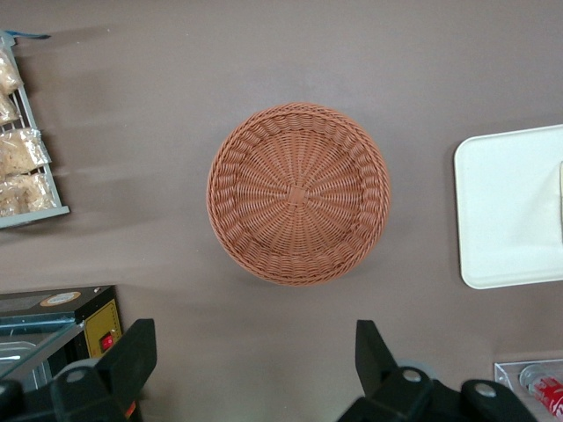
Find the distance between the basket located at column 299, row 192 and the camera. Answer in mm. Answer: 587
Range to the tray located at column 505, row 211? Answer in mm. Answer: 582
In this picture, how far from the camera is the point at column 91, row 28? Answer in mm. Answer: 575
